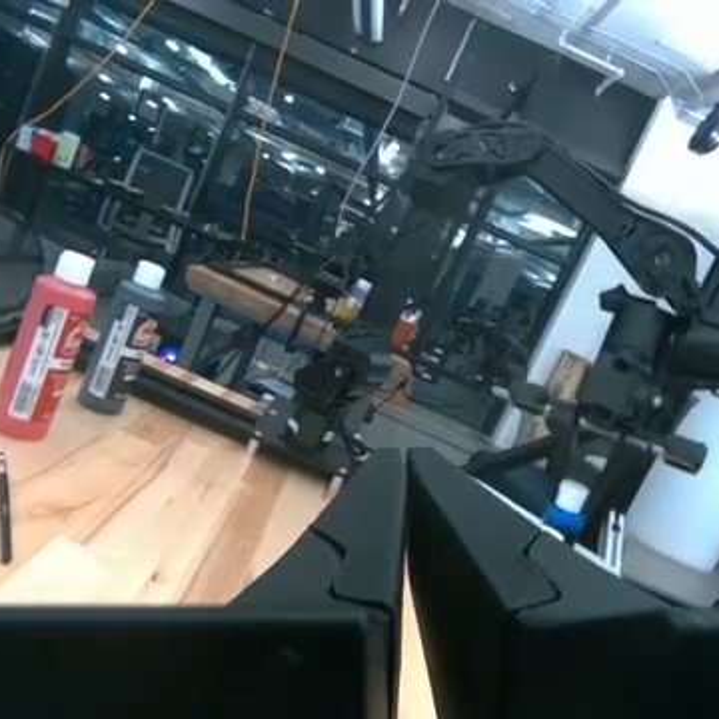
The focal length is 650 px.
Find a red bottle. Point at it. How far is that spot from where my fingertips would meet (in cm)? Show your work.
Where the fingertips would meet: at (415, 479), depth ≈ 11.0 cm
Red bottle: at (60, 306), depth ≈ 53.2 cm
Ahead = object depth - fingertip depth = 53.2 - 11.0 = 42.2 cm
Right of the fingertips ≈ -25.3 cm
Down from the fingertips ≈ -6.8 cm
Distance = sqrt(ahead^2 + right^2 + down^2) = sqrt(42.2^2 + (-25.3)^2 + (-6.8)^2) = 49.7 cm
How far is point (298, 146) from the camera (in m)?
4.17
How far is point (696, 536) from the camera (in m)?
3.63
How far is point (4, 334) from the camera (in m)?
0.74
